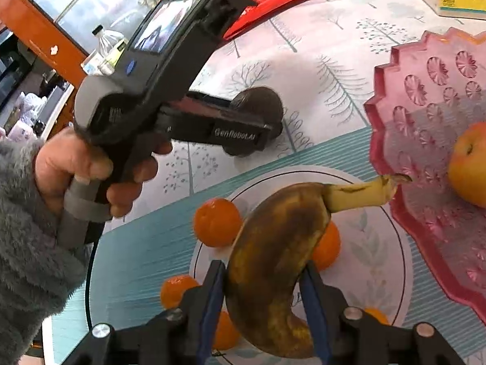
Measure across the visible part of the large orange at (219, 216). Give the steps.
Real span ≈ 4.5 cm
Edge pixels: (205, 245), (228, 200)
Span in pixels = √((228 - 205)² + (245 - 200)²) = 51 px
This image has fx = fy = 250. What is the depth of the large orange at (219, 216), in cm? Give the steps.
Distance = focal length × real span / span in pixels = 250 × 4.5 / 51 = 22.1 cm
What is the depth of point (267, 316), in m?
0.11
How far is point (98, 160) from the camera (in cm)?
13.2
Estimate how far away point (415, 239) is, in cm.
11.3
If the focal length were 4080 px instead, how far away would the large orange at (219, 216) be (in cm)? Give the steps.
Distance = focal length × real span / span in pixels = 4080 × 4.5 / 51 = 360.0 cm
